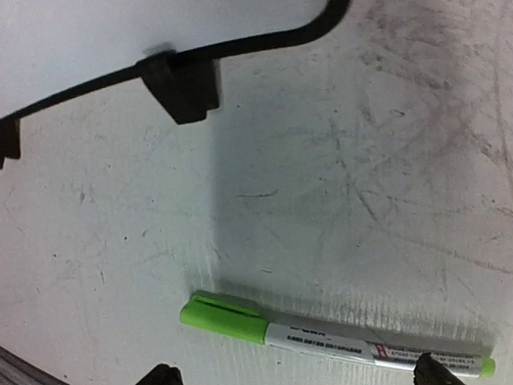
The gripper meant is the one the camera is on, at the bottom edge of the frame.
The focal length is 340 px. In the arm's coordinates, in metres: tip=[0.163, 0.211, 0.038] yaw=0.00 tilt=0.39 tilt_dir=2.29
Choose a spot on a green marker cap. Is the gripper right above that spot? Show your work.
Green marker cap: at (218, 316)
Where the gripper would land: (328, 318)
Offset right in the image ≈ -0.047 m
Offset up in the image ≈ -0.001 m
Image right, in the arm's axes = (cos(yaw), sin(yaw)) = (cos(0.00), sin(0.00)) = (1.000, 0.000)
Image up, in the arm's axes = (-sin(yaw), cos(yaw)) = (0.000, 1.000)
Move = offset right × image right + offset up × image up = -0.047 × (1.000, 0.000) + (-0.001) × (0.000, 1.000) = (-0.047, -0.001) m
New position = tip + move = (0.163, 0.211) + (-0.047, -0.001) = (0.116, 0.210) m
Length of the move = √((-0.047)² + (-0.001)²) = 0.047 m
Lined up (within 0.02 m)? 0.047 ≥ 0.02, so no
